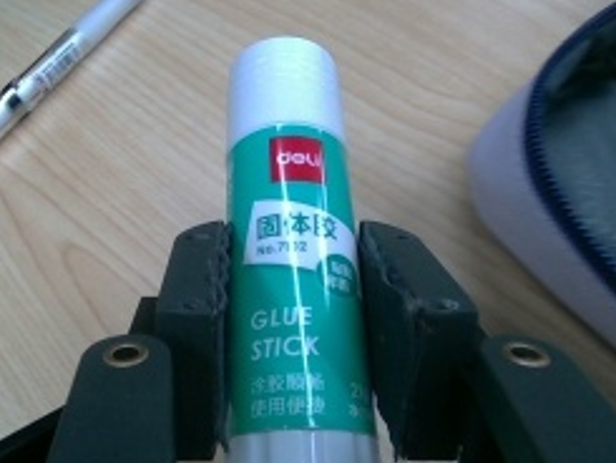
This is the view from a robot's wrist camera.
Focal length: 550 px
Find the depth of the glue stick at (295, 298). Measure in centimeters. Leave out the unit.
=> 8.8
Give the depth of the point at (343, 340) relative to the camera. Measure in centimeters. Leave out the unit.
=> 8.7
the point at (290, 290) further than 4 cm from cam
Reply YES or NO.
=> YES
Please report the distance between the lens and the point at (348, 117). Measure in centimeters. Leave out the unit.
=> 18.9
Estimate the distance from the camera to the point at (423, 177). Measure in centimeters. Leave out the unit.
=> 17.5
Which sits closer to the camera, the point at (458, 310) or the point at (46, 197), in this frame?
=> point at (458, 310)
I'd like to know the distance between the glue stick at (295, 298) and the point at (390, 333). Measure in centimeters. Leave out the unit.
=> 1.6
